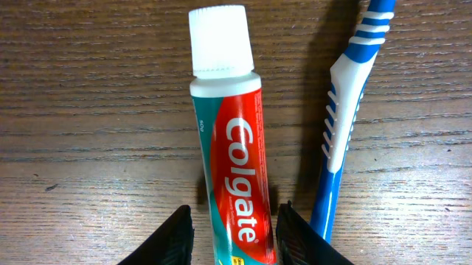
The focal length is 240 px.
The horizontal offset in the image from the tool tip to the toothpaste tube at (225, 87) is 0.1 in left.
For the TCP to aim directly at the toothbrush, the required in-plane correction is 1.4 in right and 2.3 in up.
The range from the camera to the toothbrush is 2.9 in.
